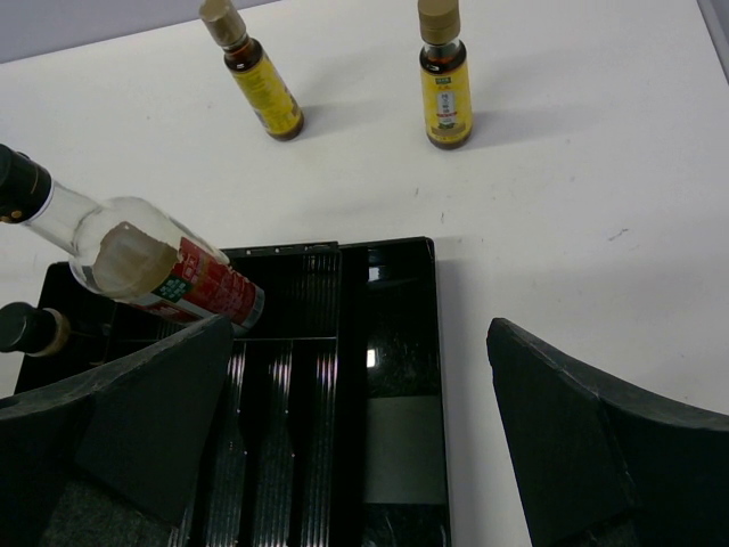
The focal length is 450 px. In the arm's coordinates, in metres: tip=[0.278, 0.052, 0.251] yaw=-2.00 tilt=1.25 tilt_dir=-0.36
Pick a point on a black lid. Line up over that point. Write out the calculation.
Black lid: at (24, 179)
Going straight down, the gripper lands at: (437, 394)
Offset right in the image ≈ -0.152 m
Offset up in the image ≈ 0.072 m
Image right, in the arm's axes = (cos(yaw), sin(yaw)) = (cos(-2.00), sin(-2.00)) = (-0.416, -0.909)
Image up, in the arm's axes = (-sin(yaw), cos(yaw)) = (0.909, -0.416)
Move = offset right × image right + offset up × image up = -0.152 × (-0.416, -0.909) + 0.072 × (0.909, -0.416) = (0.129, 0.108) m
Target = tip + move = (0.278, 0.052) + (0.129, 0.108) = (0.407, 0.160) m
Distance to move = √(0.129² + 0.108²) = 0.168 m
Lined up before the move (within 0.02 m)? 0.168 ≥ 0.02, so no
